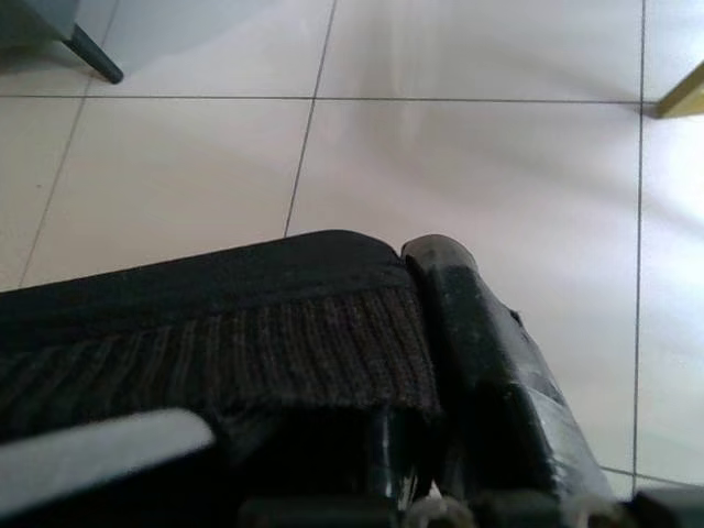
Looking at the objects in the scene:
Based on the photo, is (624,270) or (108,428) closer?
(108,428)

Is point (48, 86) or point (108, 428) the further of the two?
point (48, 86)

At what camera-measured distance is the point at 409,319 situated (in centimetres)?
6.4

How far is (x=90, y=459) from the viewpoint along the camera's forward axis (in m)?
0.065

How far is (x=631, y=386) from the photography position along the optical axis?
0.570m

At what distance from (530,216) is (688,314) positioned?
0.235 metres

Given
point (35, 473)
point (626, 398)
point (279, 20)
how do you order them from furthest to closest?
point (279, 20) → point (626, 398) → point (35, 473)

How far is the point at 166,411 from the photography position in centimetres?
7.1

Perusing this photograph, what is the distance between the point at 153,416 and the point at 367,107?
2.384ft

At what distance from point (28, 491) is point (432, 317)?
0.062m

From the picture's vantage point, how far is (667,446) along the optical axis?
549 millimetres

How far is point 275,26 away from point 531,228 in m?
0.570

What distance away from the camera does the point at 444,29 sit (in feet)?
2.485

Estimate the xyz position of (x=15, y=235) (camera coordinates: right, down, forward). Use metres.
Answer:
(-0.625, -0.039, 0.814)

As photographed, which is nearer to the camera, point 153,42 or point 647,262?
point 647,262

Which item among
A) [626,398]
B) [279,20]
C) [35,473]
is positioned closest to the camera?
[35,473]

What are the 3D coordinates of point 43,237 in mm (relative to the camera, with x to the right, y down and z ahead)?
(-566, -37, 803)

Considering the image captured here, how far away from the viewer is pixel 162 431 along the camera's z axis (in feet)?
0.228

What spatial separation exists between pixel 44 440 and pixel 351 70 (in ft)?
2.542

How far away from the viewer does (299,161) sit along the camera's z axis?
0.735m

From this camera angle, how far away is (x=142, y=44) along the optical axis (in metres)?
0.845

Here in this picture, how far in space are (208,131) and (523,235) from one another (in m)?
0.553

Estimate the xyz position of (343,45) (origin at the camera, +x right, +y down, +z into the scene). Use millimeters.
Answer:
(-17, -369, 771)
